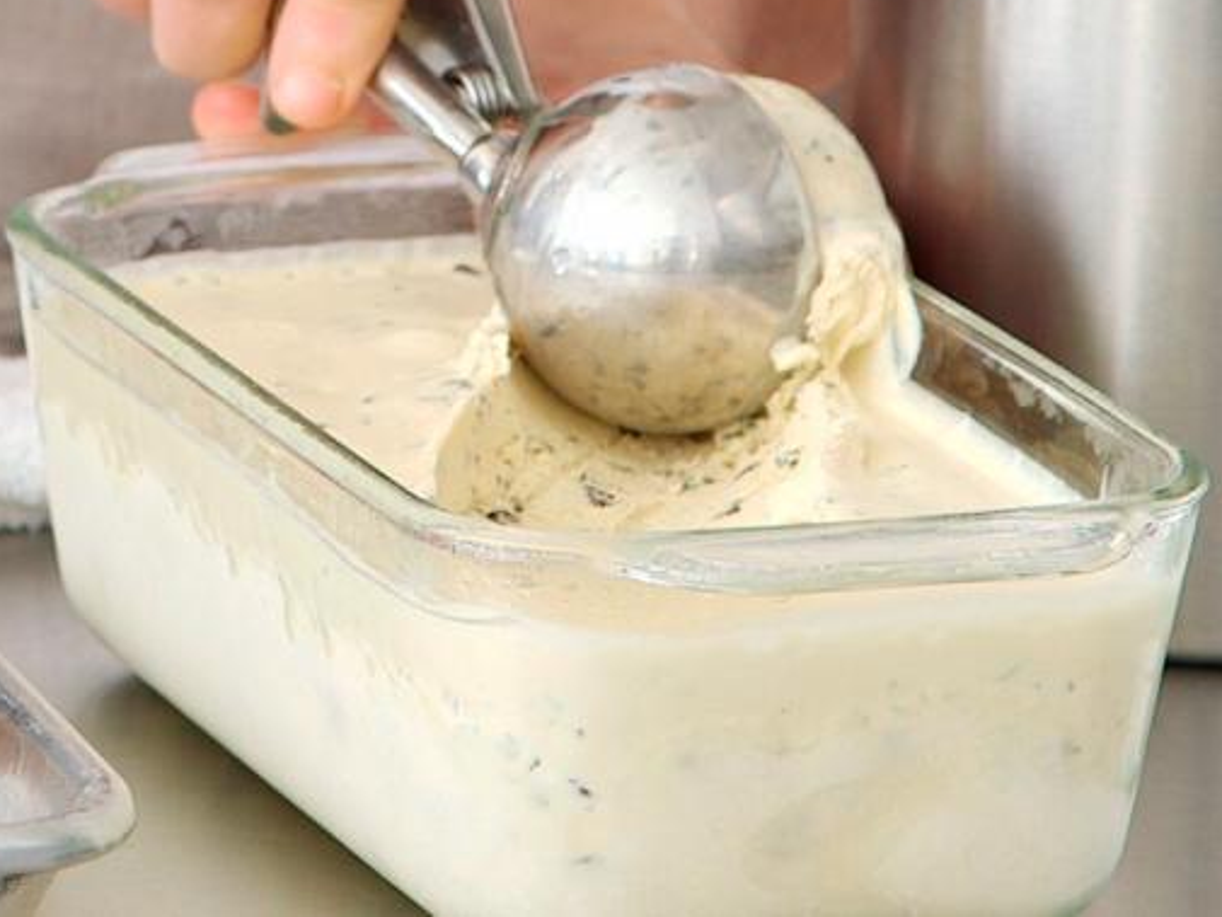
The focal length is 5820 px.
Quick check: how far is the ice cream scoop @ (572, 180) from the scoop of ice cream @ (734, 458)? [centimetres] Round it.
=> approx 6 centimetres
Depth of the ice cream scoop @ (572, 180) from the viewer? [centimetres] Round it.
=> Somewhere near 103 centimetres.
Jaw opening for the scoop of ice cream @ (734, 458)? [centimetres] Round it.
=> Best guess: 8 centimetres.
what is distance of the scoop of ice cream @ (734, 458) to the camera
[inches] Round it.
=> Maybe 41 inches.
